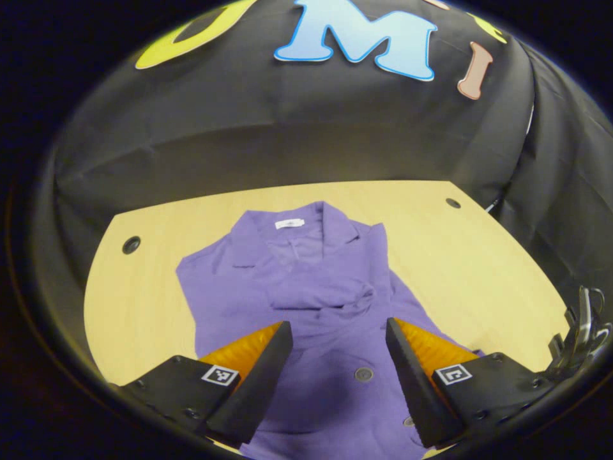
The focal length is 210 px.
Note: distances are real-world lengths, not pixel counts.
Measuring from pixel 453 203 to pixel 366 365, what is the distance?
1.910 ft

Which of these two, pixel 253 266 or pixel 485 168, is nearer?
pixel 253 266

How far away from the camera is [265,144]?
0.453 metres

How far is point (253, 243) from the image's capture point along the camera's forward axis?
0.367m

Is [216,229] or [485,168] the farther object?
[485,168]

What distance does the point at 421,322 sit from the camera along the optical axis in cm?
21.9

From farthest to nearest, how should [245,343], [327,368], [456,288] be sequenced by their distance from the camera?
[456,288] → [327,368] → [245,343]

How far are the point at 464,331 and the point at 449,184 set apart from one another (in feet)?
2.117

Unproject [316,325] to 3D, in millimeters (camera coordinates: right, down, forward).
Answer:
(8, 129, 220)

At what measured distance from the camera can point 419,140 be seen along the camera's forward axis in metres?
0.485

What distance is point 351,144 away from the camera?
0.484m

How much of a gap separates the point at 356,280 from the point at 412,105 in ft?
1.726

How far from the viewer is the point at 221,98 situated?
1.135 feet

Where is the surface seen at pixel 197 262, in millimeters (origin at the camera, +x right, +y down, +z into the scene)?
(-203, 66, 334)

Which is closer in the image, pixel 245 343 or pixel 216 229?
pixel 245 343

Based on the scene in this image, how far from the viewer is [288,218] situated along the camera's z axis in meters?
0.422

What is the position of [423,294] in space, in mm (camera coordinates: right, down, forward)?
(190, 122, 281)

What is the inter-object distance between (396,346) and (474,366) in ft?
0.182

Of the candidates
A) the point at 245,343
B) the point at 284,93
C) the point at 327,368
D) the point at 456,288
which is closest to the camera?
the point at 245,343

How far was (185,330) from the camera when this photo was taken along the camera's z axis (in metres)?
0.231

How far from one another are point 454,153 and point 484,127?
0.193 m

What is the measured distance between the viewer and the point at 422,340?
0.299 ft

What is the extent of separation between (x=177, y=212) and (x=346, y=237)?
0.442 m
